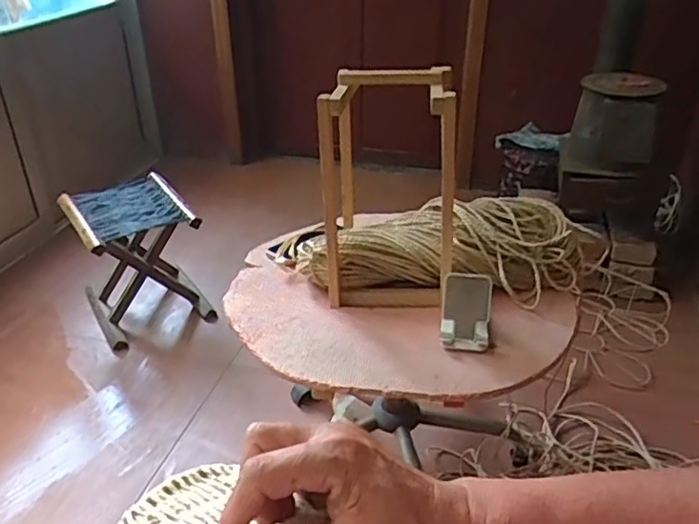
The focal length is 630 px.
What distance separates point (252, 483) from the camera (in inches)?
13.38

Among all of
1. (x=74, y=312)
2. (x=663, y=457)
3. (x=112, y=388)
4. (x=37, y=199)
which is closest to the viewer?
(x=663, y=457)

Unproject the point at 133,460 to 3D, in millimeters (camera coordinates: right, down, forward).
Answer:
(-416, 382, 1205)

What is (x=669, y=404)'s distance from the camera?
1.325 m

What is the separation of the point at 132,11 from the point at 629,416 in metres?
1.916

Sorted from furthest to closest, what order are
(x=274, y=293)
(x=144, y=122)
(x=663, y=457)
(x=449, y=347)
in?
(x=144, y=122) > (x=663, y=457) > (x=274, y=293) > (x=449, y=347)

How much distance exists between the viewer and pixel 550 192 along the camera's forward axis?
1.940m

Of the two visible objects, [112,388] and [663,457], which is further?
[112,388]

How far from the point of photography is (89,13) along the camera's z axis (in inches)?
76.66

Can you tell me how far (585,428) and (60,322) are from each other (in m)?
1.254

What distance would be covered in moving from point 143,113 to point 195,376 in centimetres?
119.9

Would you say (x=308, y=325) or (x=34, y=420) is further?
(x=34, y=420)

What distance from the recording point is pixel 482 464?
1.186m

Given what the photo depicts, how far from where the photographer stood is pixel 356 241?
96.2 cm

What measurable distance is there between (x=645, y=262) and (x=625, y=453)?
23.32 inches

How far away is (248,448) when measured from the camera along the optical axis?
36.9 centimetres

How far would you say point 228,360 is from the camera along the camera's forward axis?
1473mm

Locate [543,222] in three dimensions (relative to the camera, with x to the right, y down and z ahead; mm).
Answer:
(306, -63, 990)

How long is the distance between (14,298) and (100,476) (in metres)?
0.680

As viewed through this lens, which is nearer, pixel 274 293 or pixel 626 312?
pixel 274 293

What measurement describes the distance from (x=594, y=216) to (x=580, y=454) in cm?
77.9

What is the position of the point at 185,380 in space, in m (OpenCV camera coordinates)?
(-0.359, 0.260, 1.373)

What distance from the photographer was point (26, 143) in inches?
70.15
